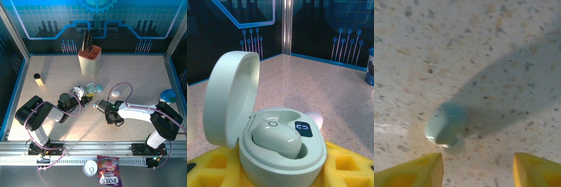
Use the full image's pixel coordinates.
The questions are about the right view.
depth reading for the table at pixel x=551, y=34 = 9 centimeters
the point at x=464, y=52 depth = 9 centimeters
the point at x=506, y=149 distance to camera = 10 centimeters
